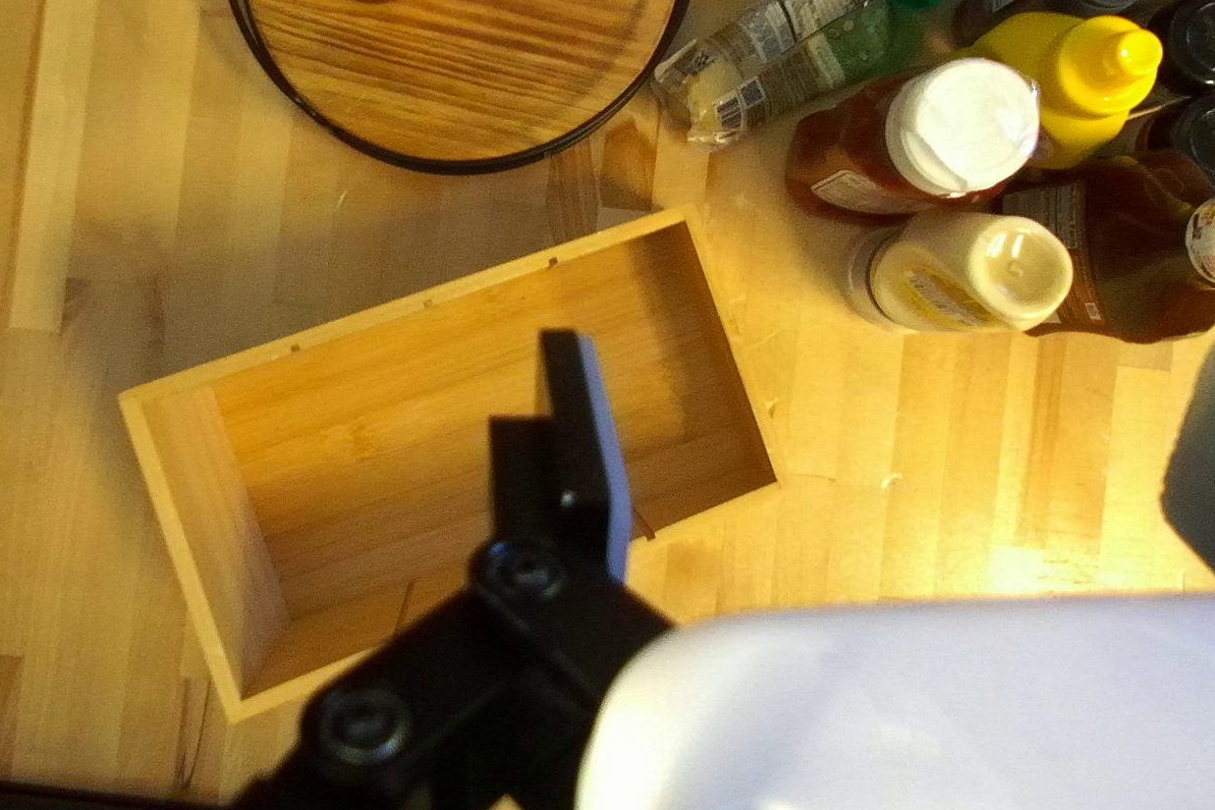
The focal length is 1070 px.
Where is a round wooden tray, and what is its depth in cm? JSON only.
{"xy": [464, 74], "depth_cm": 55.1}
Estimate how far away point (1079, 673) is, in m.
0.075
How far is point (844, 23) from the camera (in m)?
0.550
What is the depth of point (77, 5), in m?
0.581
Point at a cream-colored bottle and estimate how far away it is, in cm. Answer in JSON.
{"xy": [960, 273], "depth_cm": 44.0}
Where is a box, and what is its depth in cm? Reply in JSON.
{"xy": [316, 437], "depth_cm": 56.2}
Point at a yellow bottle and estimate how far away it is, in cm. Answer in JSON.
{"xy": [1090, 59], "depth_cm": 43.1}
